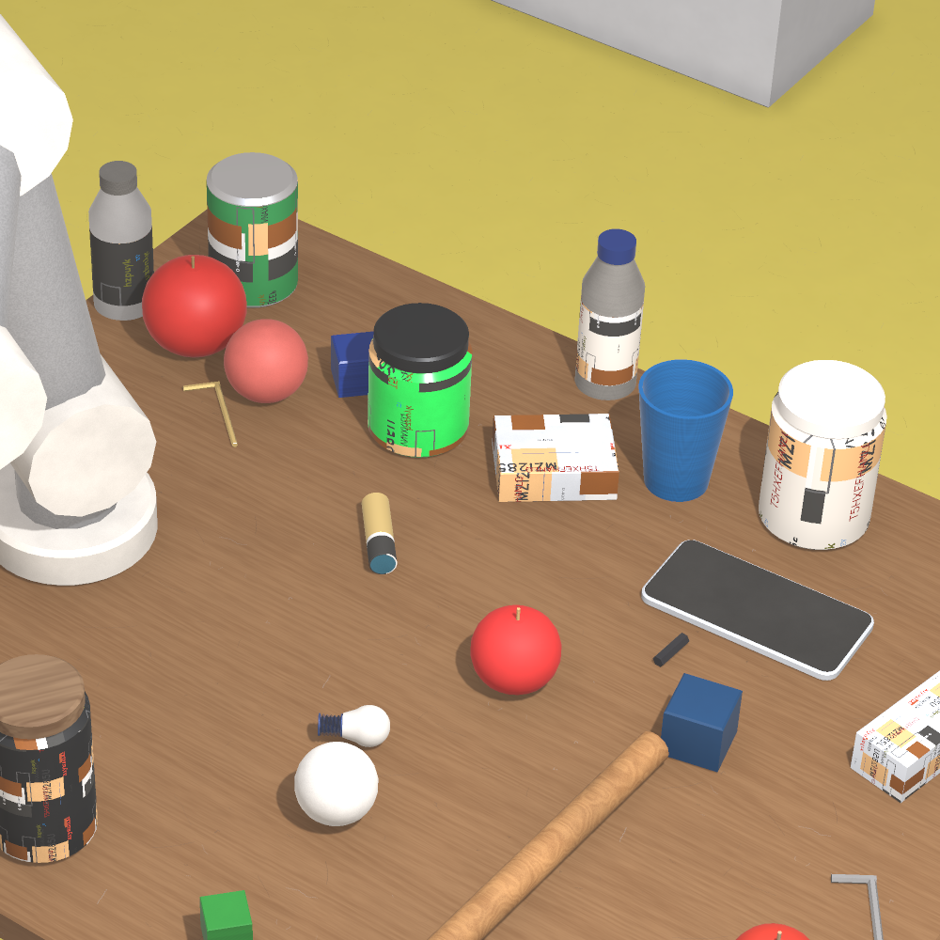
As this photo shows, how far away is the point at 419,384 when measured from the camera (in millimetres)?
2252

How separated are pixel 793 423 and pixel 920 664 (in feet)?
0.652

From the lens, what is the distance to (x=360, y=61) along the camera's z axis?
162.66 inches

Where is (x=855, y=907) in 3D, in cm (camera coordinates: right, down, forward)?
(25.7, 29.2, 196.9)

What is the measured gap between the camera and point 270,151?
3.955 m

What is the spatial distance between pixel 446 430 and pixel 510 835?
39.9 centimetres

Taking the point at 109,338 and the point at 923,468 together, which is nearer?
the point at 109,338

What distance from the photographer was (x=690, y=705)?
2047mm

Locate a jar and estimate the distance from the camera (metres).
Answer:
[45, 759], 1.904 metres

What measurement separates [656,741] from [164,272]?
1.958ft

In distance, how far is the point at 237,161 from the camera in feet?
7.917

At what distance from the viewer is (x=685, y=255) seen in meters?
3.810

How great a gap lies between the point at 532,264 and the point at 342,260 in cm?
130.0

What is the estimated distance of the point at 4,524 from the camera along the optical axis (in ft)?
7.144

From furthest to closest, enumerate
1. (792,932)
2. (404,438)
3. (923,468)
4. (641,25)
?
(641,25) > (923,468) > (404,438) > (792,932)

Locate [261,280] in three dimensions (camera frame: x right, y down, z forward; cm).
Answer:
(-17.1, -15.5, 242.3)

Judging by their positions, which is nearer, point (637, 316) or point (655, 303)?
point (637, 316)

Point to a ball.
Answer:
[336, 784]

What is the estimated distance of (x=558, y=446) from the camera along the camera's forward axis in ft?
7.473
